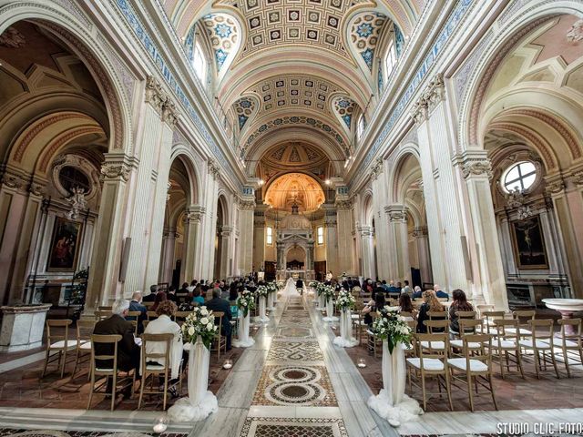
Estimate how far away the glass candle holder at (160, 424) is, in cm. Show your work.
Edge pixels: (160, 416), (160, 434)
Real span ≈ 19.1 cm
Span in the image = 434 - 416 = 18 px
Focal length ≈ 260 px
Distance from the camera = focal length * real span / span in the image = 260 * 19.1 / 18 = 275.9 cm
